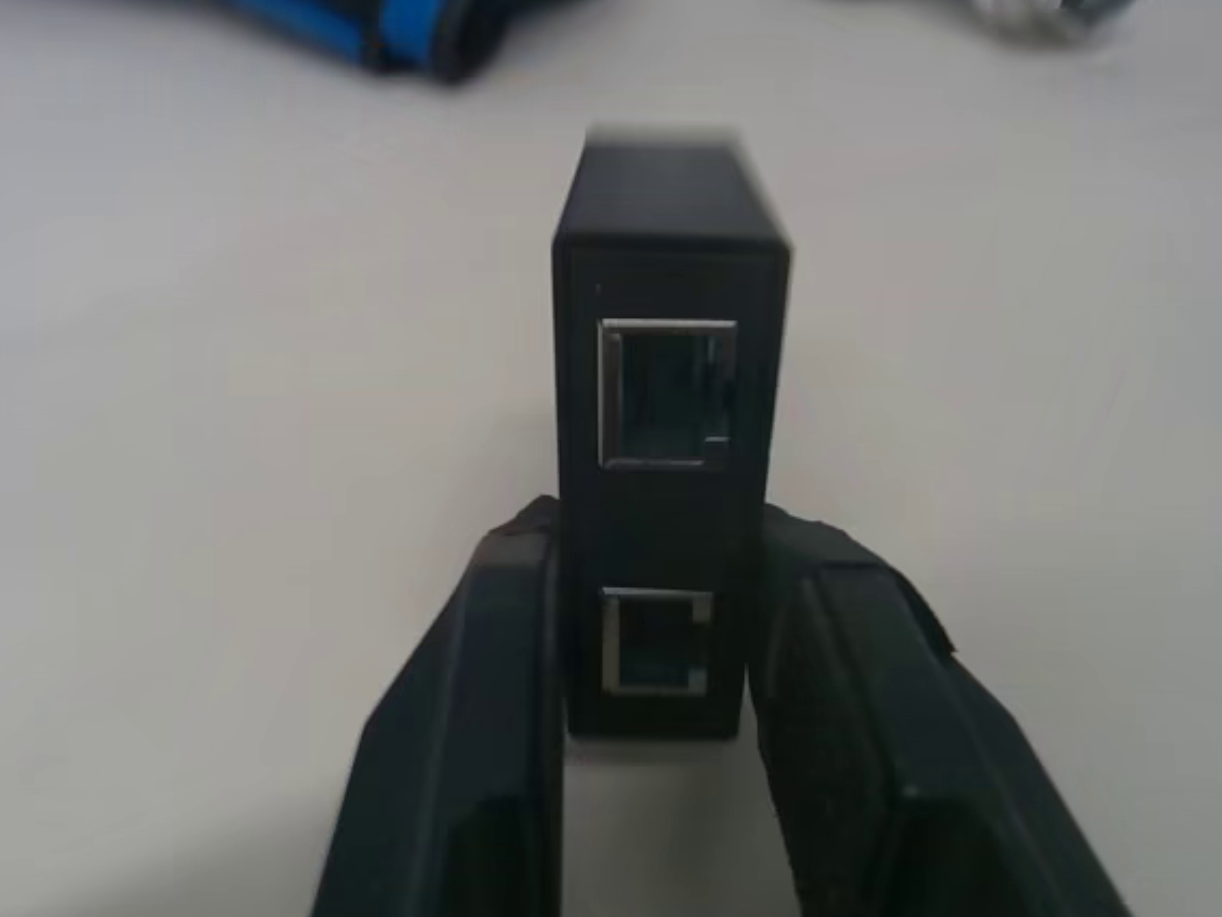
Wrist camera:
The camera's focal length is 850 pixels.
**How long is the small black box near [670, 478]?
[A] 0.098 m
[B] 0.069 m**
B

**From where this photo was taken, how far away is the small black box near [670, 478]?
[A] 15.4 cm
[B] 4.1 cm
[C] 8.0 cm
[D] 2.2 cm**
C

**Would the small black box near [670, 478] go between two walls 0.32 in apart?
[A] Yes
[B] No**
B

